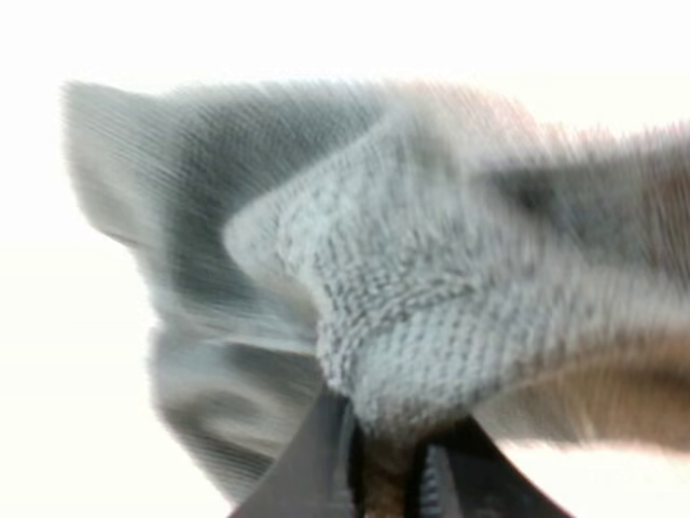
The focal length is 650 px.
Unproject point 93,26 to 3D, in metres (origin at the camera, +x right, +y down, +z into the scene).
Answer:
(-0.117, -0.109, 0.298)

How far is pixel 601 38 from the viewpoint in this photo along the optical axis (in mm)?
244

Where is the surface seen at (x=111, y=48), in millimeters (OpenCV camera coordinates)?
(-107, -99, 295)

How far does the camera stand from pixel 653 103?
236 mm

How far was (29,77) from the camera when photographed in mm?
313

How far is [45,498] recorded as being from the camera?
1.043 ft

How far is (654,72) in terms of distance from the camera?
23.5 centimetres

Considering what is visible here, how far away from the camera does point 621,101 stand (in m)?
0.240

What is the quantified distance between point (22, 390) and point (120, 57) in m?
0.158

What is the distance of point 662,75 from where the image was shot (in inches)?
9.21

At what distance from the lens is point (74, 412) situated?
0.884ft

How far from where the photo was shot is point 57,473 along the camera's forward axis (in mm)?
294

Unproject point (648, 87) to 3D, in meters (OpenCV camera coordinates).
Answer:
(0.106, -0.065, 0.237)
